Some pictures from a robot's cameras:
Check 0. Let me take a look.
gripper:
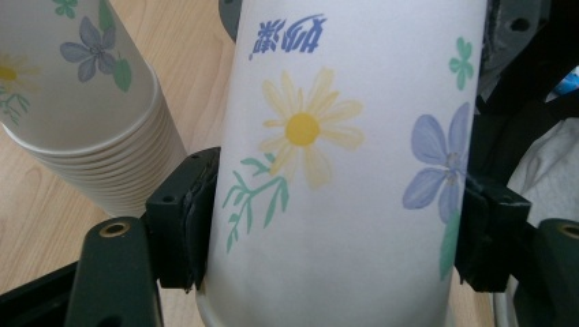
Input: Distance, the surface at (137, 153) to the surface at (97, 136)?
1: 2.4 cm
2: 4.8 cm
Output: 1
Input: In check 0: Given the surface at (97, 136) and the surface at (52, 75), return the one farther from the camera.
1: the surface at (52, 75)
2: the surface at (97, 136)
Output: 2
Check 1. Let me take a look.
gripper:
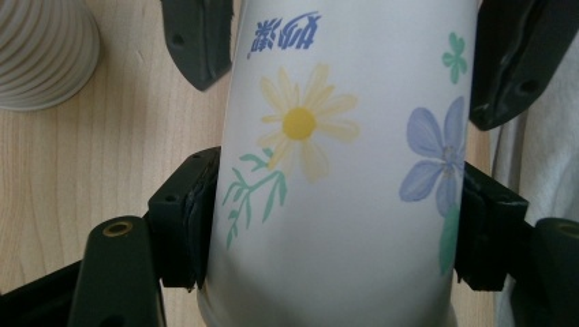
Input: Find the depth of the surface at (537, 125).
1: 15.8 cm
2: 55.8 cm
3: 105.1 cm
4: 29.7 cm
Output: 1
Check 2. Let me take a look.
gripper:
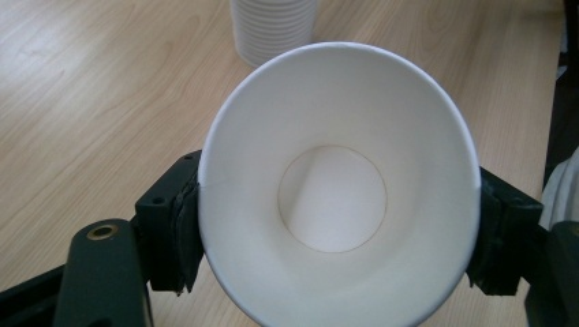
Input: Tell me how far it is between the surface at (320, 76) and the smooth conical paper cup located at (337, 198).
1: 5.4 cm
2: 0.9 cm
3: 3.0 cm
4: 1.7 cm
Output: 1
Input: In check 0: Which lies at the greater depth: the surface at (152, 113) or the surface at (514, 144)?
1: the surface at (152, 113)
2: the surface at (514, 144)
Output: 2
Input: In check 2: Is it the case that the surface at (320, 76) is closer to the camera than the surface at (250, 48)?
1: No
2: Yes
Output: 2
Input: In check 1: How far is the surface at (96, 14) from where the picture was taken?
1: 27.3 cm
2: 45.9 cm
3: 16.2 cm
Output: 3
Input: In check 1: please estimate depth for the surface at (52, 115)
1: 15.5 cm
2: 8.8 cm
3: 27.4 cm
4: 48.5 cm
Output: 1
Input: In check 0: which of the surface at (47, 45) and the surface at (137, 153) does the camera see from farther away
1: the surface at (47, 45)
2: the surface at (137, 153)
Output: 2
